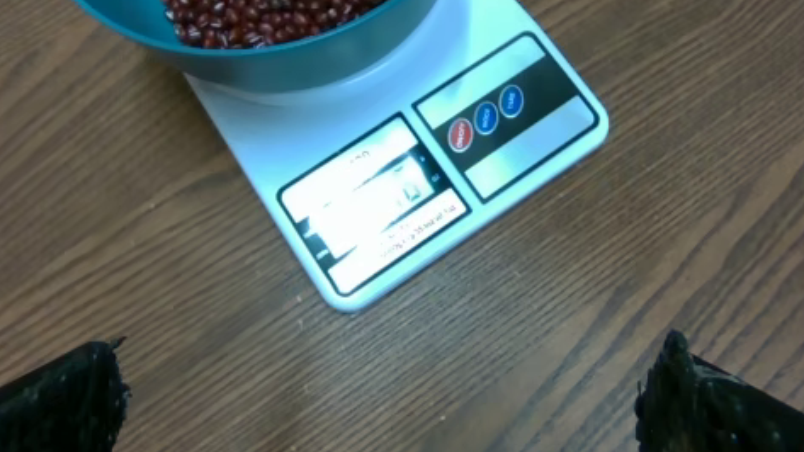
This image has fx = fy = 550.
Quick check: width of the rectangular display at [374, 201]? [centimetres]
Close to 6.7 centimetres.

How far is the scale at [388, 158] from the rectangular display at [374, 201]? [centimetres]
2.0 centimetres

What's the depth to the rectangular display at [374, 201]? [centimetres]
Looks like 24.4 centimetres.

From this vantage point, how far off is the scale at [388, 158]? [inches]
About 9.8 inches from the camera.

